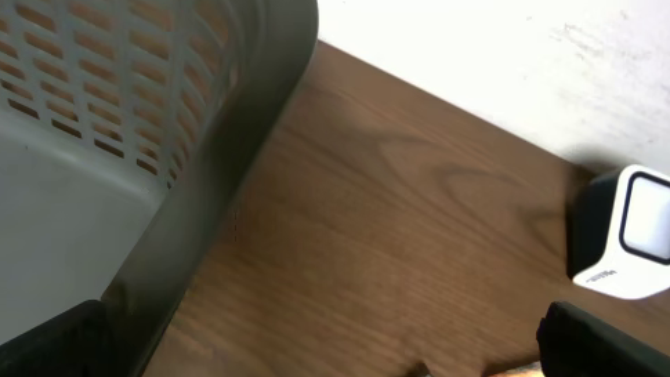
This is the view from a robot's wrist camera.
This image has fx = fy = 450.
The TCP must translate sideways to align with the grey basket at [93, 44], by 12.8 cm left.
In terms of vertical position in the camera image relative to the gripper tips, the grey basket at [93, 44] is further up.
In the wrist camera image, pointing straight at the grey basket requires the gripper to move up.
